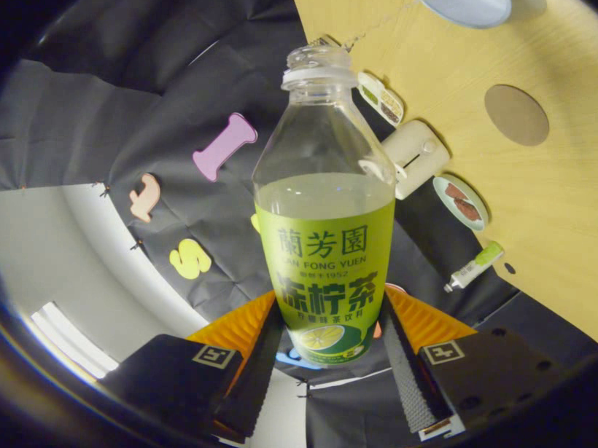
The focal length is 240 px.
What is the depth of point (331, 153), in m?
0.082
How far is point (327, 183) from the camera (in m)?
0.080
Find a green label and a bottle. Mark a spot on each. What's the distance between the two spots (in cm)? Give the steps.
Green label: at (327, 255), depth: about 8.3 cm
Bottle: at (323, 171), depth: about 8.1 cm
Offset across the image: about 3.5 cm
Depth offset = 8.3 - 8.1 = 0.2 cm
Total distance = sqrt(offset across the image^2 + depth offset^2) = sqrt(3.5^2 + 0.2^2) = 3.5 cm
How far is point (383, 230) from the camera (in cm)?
9.1
